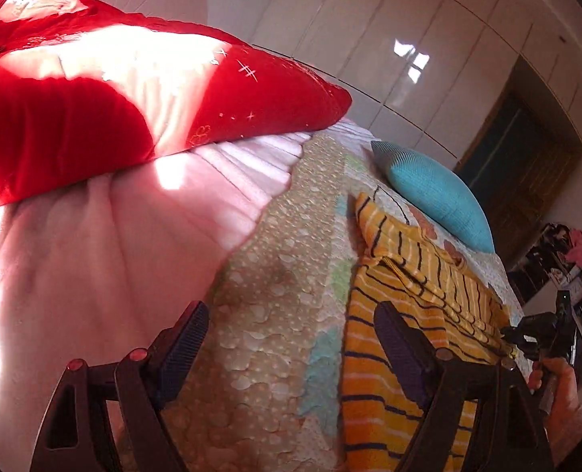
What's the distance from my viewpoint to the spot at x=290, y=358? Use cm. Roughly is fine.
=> Approximately 18 cm.
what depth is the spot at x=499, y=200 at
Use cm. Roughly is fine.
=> Approximately 235 cm.
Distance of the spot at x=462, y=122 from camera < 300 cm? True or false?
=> True.
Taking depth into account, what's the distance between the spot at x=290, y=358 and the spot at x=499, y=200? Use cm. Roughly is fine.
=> Approximately 353 cm.
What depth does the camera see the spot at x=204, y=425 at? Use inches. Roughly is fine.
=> Approximately 4 in.
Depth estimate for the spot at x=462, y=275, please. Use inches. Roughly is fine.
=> Approximately 15 in.
